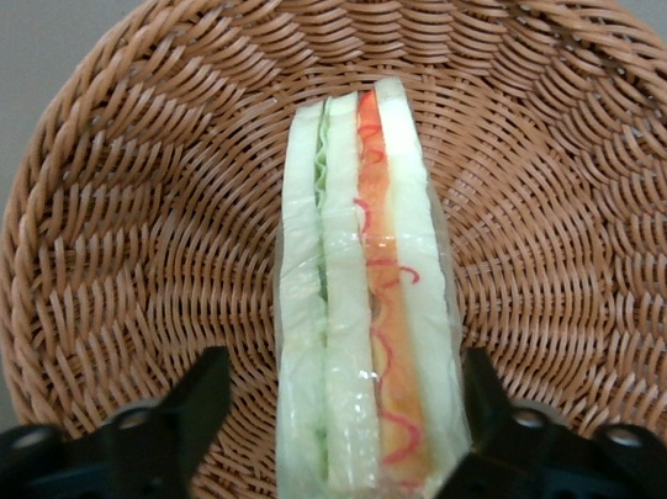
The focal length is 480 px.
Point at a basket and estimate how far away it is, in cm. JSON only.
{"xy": [578, 154], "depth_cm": 20.9}
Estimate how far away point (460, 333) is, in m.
0.14
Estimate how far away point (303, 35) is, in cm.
19.1
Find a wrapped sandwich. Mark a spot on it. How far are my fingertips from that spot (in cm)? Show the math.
Where the fingertips would meet: pixel (350, 362), depth ≈ 16.3 cm
Wrapped sandwich: pixel (364, 314), depth ≈ 13.1 cm
Ahead = object depth - fingertip depth = 13.1 - 16.3 = -3.2 cm
Right of the fingertips ≈ 0.6 cm
Down from the fingertips ≈ -2.4 cm
Straight-line distance = √(ahead² + right² + down²) = √((-3.2)² + 0.6² + (-2.4)²) = 4.0 cm
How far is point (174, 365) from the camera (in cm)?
22.9
